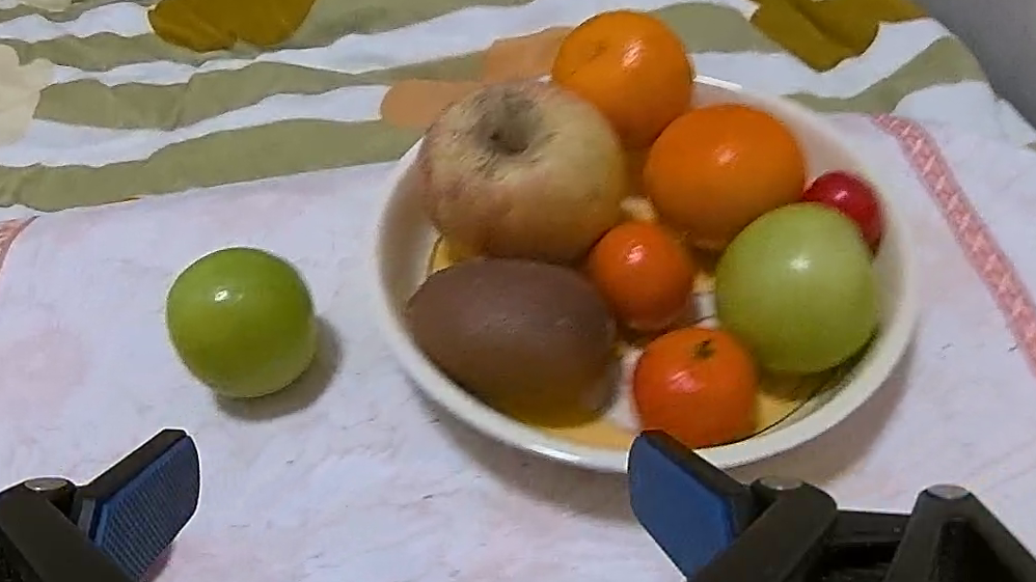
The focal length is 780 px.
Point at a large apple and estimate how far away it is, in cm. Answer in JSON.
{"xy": [521, 164], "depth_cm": 24.7}
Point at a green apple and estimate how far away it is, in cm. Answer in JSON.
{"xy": [239, 309], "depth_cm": 25.1}
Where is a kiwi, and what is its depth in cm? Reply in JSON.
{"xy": [521, 333], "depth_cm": 22.8}
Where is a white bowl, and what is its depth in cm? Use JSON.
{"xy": [406, 240], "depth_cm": 29.0}
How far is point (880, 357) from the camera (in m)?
0.200
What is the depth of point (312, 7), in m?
0.841
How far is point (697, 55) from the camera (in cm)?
66.4
